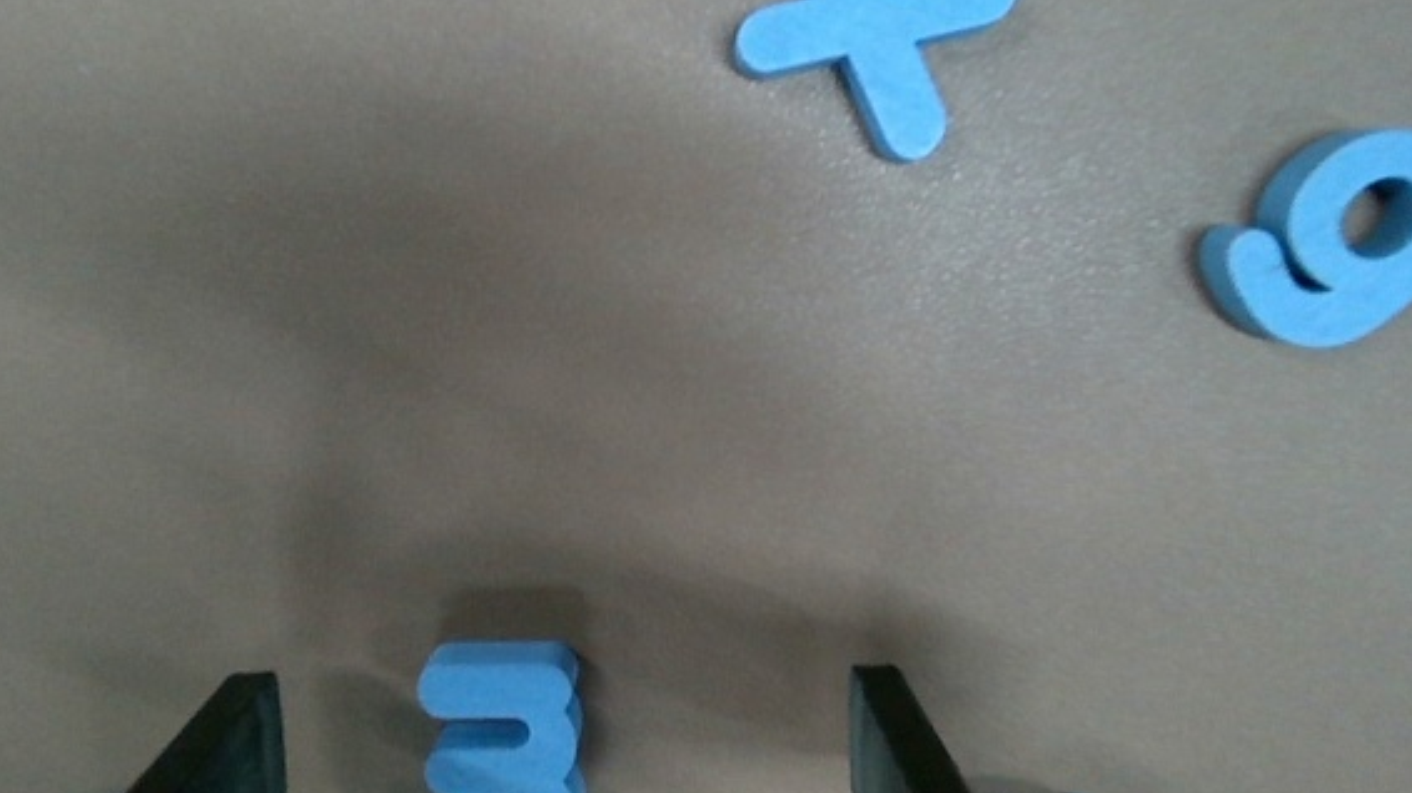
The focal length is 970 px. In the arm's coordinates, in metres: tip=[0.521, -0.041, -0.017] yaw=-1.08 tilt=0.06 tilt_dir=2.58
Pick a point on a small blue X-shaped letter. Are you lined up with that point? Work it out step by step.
Small blue X-shaped letter: pixel (861, 18)
Where the gripper would land: (568, 684)
Error right in the image ≈ 0.045 m
Error up in the image ≈ 0.105 m
Image right, in the arm's axes = (cos(yaw), sin(yaw)) = (cos(-1.08), sin(-1.08)) = (0.471, -0.882)
Image up, in the arm's axes = (-sin(yaw), cos(yaw)) = (0.882, 0.471)
Move = error right × image right + error up × image up = 0.045 × (0.471, -0.882) + 0.105 × (0.882, 0.471) = (0.114, 0.010) m
New position = tip + move = (0.521, -0.041) + (0.114, 0.010) = (0.635, -0.031) m
Distance to move = √(0.114² + 0.010²) = 0.114 m
Lined up (within 0.02 m)? 0.114 ≥ 0.02, so no
